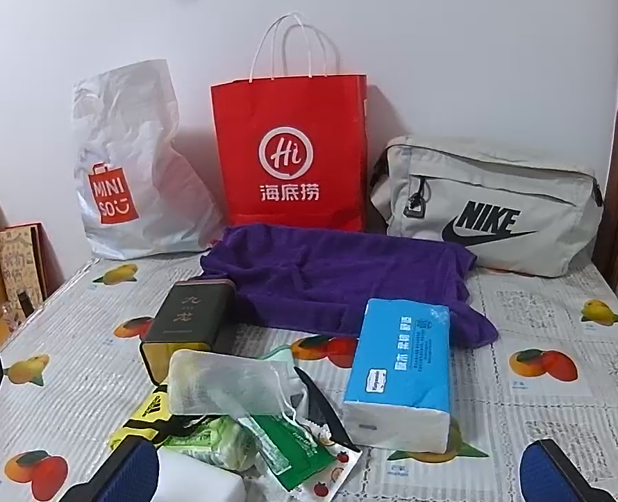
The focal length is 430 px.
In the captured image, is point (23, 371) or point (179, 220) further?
point (179, 220)

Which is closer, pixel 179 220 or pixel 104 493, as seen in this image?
pixel 104 493

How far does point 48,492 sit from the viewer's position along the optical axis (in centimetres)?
29.5

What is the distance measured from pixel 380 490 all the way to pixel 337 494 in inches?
1.37

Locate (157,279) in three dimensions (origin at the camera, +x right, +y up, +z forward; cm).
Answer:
(-23.9, -3.9, 64.5)

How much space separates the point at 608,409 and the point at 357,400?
0.28 m

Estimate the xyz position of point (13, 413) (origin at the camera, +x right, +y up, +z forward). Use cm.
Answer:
(-35.1, -17.1, 38.5)

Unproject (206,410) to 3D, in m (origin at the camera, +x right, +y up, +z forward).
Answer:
(-0.084, -0.125, 0.317)

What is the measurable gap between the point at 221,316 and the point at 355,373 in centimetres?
16.4

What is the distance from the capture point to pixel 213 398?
329mm

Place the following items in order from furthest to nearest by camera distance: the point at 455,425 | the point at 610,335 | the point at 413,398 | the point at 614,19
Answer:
the point at 614,19 > the point at 610,335 > the point at 455,425 > the point at 413,398

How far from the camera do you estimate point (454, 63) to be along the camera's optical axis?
66.9cm

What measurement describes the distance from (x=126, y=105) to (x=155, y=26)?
25.2cm

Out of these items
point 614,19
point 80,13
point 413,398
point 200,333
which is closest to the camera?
point 413,398

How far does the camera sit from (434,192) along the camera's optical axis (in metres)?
0.62

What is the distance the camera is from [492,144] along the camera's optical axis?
66.2cm

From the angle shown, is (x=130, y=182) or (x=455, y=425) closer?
(x=455, y=425)

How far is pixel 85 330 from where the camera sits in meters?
0.53

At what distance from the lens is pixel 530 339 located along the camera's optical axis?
1.500 ft

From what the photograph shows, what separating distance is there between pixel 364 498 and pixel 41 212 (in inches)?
38.98

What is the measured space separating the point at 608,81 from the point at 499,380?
0.63 m

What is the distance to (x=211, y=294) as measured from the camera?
468 millimetres

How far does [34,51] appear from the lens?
0.75 metres
